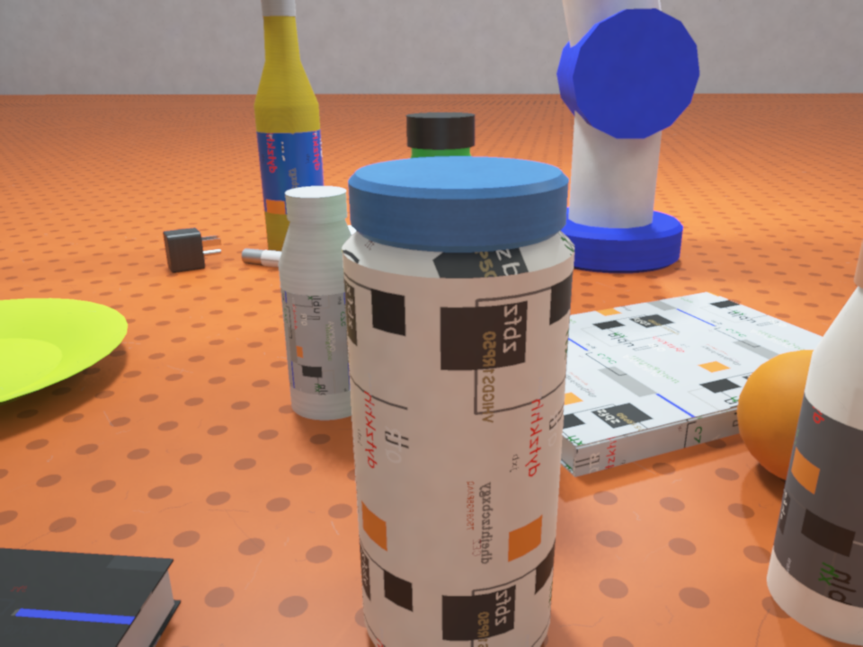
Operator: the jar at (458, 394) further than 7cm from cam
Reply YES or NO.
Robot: YES
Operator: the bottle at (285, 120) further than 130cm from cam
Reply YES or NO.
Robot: NO
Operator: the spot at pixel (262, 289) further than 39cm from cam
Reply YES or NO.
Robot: YES
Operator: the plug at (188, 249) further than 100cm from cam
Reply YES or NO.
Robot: NO
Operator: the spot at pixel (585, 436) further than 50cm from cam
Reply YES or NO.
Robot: NO
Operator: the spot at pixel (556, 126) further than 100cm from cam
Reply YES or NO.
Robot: YES
